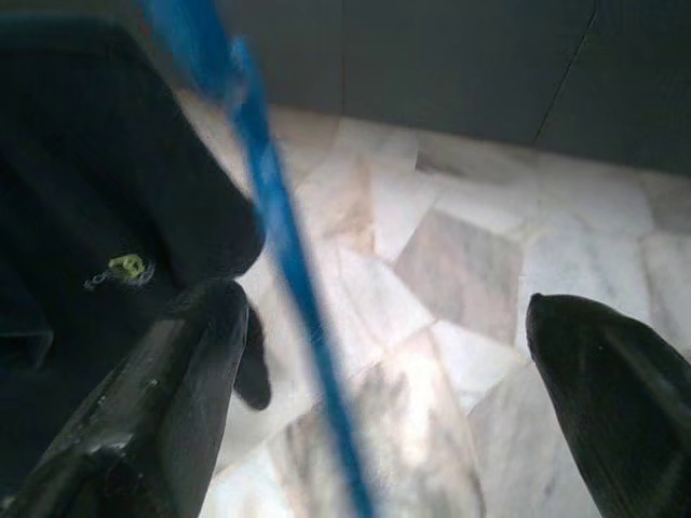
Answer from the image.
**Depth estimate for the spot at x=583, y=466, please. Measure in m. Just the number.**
0.080

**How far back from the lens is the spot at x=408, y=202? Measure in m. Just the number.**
1.044

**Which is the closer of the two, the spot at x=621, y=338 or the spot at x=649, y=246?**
spot at x=621, y=338

